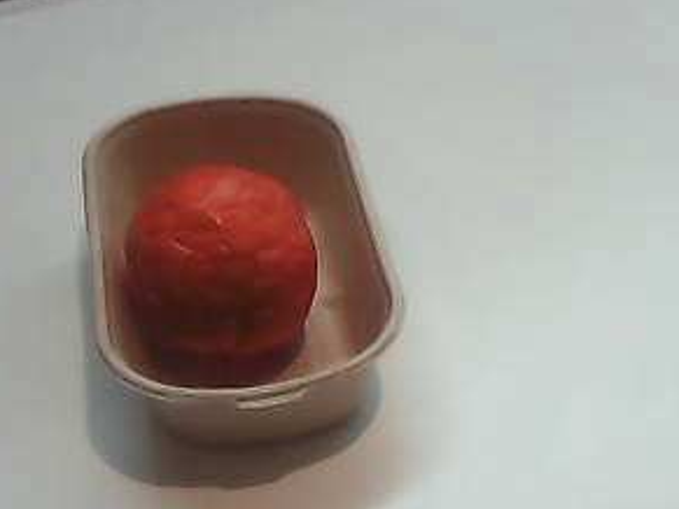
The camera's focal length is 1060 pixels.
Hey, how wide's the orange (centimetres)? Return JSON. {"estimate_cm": 6.9}
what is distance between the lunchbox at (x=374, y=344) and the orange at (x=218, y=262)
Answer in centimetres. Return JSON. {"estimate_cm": 6.5}
